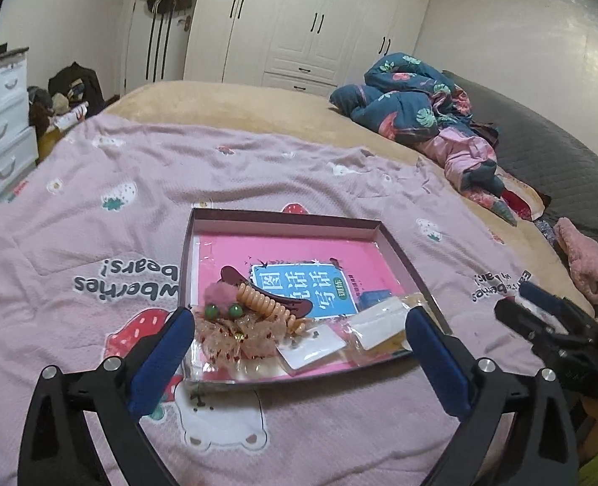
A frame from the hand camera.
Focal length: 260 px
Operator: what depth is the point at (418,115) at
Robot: approx. 102.6 cm
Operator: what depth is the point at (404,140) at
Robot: approx. 111.3 cm
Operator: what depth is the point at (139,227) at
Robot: approx. 30.3 cm
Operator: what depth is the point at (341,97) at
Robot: approx. 128.0 cm
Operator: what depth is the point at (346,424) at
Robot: approx. 19.8 cm
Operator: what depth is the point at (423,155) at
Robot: approx. 108.5 cm
